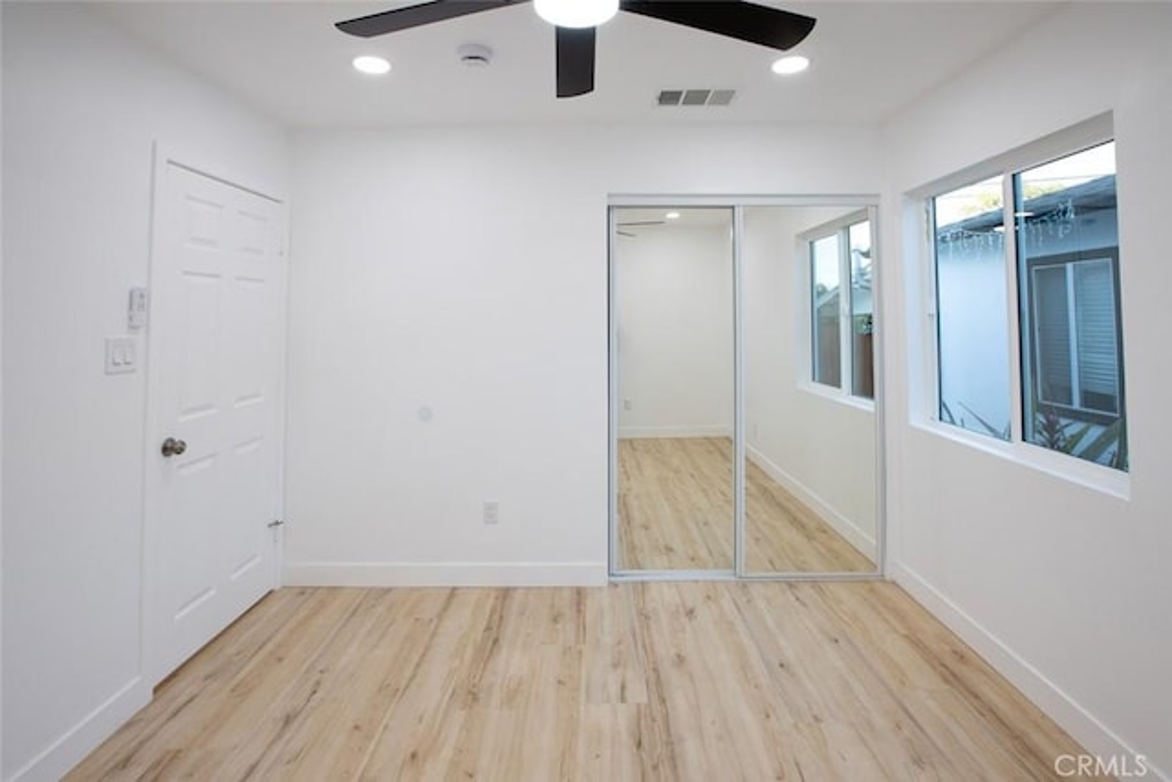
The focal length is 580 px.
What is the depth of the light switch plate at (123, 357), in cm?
203.1
